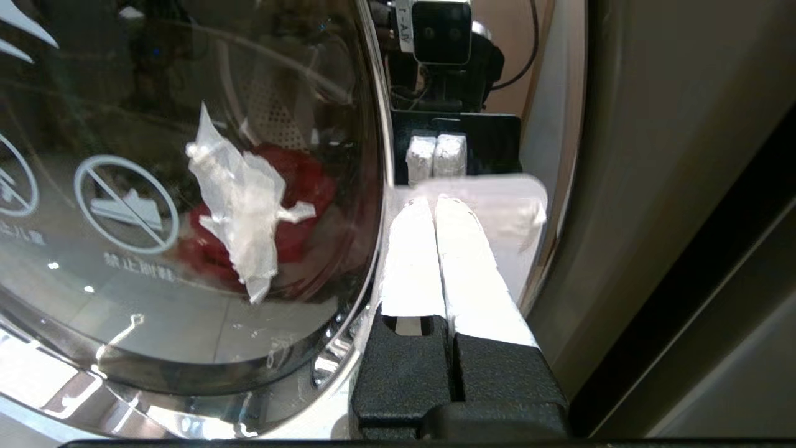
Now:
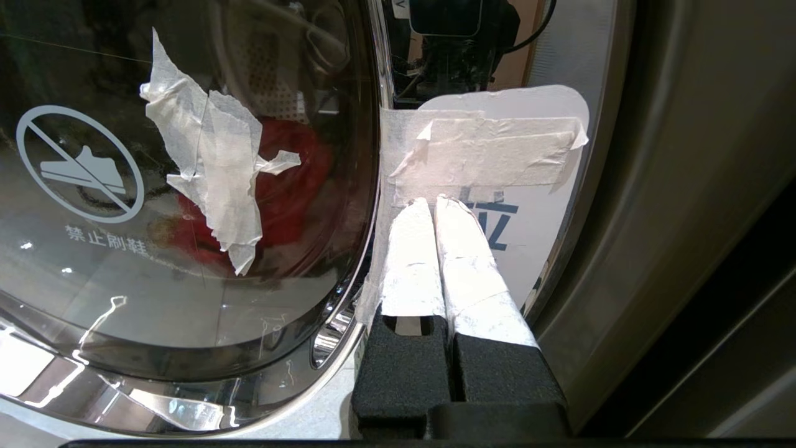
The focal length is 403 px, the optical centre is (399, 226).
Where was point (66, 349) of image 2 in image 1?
[86, 363]
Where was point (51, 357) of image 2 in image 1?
[74, 371]
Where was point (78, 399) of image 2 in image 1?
[96, 412]
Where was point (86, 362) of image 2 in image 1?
[104, 376]
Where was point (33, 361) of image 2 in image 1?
[56, 373]
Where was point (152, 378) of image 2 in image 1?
[165, 391]
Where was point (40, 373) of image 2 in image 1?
[63, 386]
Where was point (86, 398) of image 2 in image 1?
[102, 411]
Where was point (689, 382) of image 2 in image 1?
[632, 407]
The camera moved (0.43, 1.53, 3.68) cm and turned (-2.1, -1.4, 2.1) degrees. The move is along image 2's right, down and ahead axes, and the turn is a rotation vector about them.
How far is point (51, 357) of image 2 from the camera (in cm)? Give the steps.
Same point in image 1: (74, 371)
Lens distortion: small
Corrected for the turn = (74, 371) rotated by (2.1, 1.4, -2.1) degrees = (99, 363)
Disparity in x = 99 − 51 = 48 px
Pixels from centre = 99 − 399 = -300 px
Depth = (focal length × move right − pixels from centre × move ahead) ÷ disparity = (403 × 0.43 − (-300) × 3.68) ÷ 48 = (173.29 − (-1104)) ÷ 48 = 1277.29 ÷ 48 = 26.6 cm
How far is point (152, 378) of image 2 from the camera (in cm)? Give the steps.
Same point in image 1: (165, 391)
Lens distortion: small
Corrected for the turn = (165, 391) rotated by (2.1, 1.4, -2.1) degrees = (187, 380)
Disparity in x = 187 − 152 = 35 px
Pixels from centre = 187 − 399 = -212 px
Depth = (focal length × move right − pixels from centre × move ahead) ÷ disparity = (403 × 0.43 − (-212) × 3.68) ÷ 35 = (173.29 − (-780.16)) ÷ 35 = 953.45 ÷ 35 = 27.2 cm
